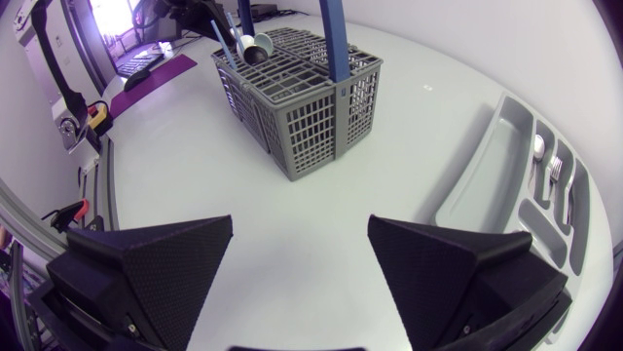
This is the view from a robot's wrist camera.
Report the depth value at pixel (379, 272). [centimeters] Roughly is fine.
The depth is 19 centimeters.
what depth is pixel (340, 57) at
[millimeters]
Close to 179 millimeters.
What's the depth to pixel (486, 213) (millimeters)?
About 207 millimeters.
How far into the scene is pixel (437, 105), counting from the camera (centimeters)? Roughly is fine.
Somewhere near 35 centimeters.
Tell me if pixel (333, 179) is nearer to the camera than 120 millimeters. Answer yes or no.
No.
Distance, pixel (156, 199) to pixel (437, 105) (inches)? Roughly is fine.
~20 inches
